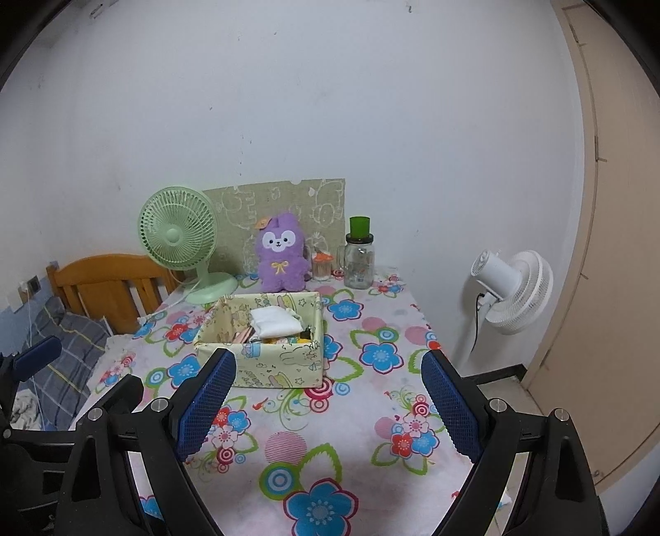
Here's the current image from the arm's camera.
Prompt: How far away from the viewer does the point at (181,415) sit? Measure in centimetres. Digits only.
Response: 6.5

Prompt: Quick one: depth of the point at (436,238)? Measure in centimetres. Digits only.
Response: 77.3

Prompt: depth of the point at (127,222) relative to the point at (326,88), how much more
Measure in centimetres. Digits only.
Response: 13.1

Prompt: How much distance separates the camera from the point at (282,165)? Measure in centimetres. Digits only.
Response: 66.5

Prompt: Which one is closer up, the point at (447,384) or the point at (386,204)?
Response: point at (447,384)

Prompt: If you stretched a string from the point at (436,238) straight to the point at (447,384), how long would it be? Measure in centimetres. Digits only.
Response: 77.6

